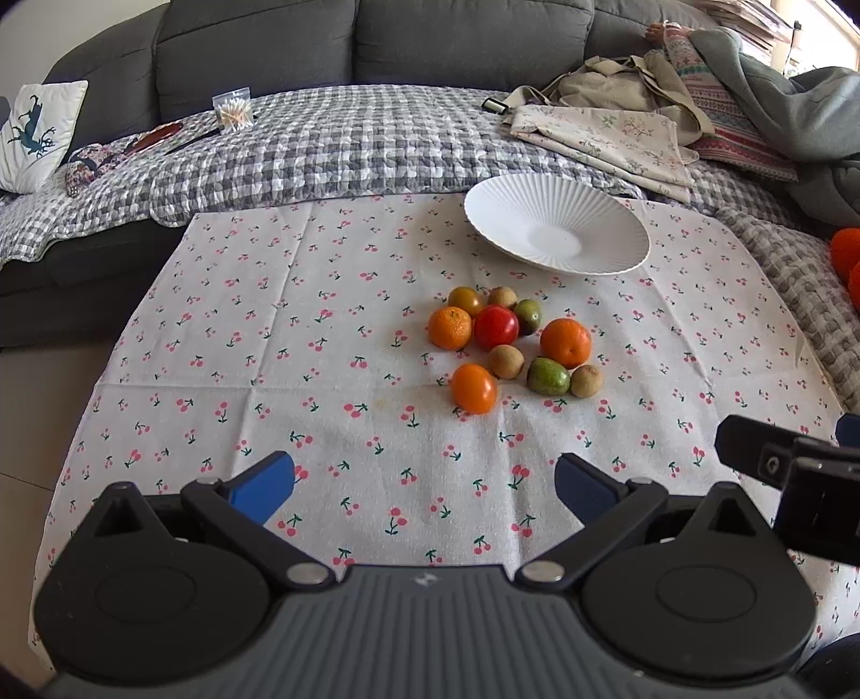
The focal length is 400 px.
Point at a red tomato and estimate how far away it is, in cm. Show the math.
Location: (497, 326)
Opposite edges: (473, 332), (517, 319)
Size in the image = sqrt((517 - 473)^2 + (332 - 319)^2) = 46 px
Real size: about 3.8 cm
Distance from the camera = focal length * real size / size in the image = 400 * 3.8 / 46 = 33.0 cm
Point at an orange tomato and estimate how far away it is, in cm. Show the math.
Location: (473, 384)
Opposite edges: (452, 376), (495, 401)
Size in the image = sqrt((495 - 452)^2 + (401 - 376)^2) = 50 px
Real size: about 3.6 cm
Distance from the camera = focal length * real size / size in the image = 400 * 3.6 / 50 = 28.8 cm
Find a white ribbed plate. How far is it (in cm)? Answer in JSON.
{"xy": [551, 222], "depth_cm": 46.0}
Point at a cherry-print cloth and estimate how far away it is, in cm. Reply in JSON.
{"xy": [279, 331], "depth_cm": 35.5}
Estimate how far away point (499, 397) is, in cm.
30.7
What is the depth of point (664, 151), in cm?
53.4
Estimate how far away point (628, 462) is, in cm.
26.7
